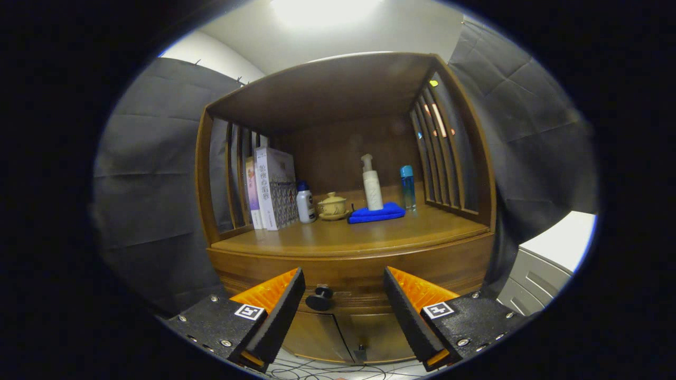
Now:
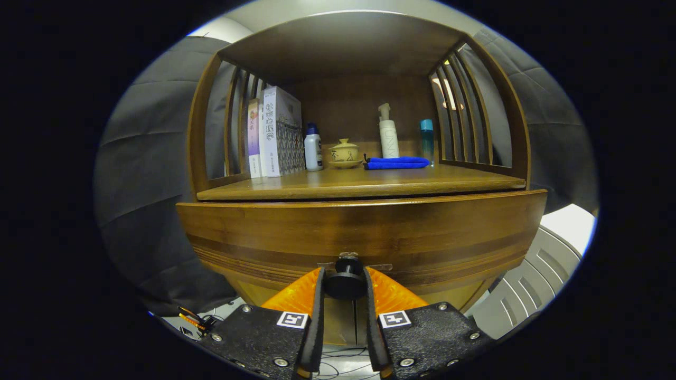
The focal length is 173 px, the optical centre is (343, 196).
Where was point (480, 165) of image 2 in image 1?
[454, 209]
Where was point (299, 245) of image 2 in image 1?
hidden
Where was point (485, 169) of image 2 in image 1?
[458, 213]
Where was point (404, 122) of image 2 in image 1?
[388, 166]
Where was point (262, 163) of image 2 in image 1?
[262, 218]
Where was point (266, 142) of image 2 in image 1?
[264, 201]
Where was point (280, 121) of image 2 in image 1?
[273, 182]
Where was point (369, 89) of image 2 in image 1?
[353, 137]
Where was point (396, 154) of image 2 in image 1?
[379, 203]
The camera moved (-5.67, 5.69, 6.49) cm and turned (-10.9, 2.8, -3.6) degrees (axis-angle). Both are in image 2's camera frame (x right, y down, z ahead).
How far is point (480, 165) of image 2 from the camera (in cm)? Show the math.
In image 1: (454, 209)
Lens distortion: too large to triangulate
Depth ≈ 26.2 cm
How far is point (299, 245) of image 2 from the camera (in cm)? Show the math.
In image 1: hidden, so can't triangulate
Depth ≈ 17.4 cm
